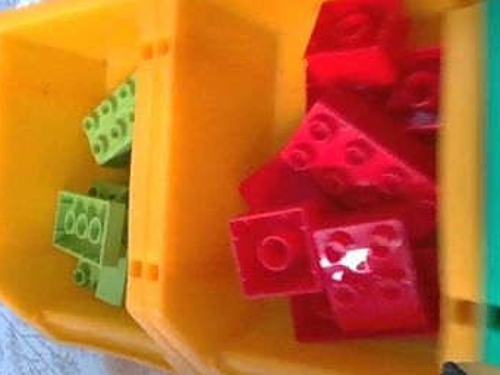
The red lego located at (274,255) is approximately 30 mm in width.
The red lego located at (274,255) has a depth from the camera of 217 mm.
